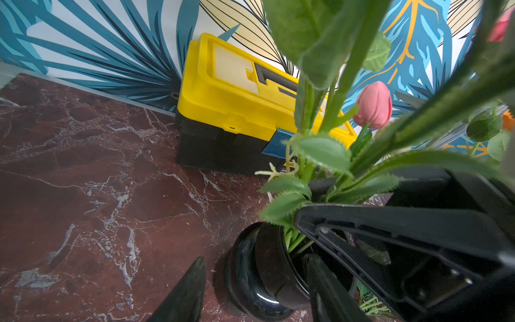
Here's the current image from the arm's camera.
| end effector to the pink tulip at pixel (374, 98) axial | 12.2 cm |
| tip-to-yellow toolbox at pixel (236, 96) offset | left by 2.8 cm, then up by 4.9 cm, then forward by 19.5 cm |
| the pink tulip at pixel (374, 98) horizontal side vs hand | right |
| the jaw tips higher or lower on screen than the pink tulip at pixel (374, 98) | lower |
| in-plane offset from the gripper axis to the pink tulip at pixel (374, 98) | right by 11.6 cm, then up by 5.9 cm |
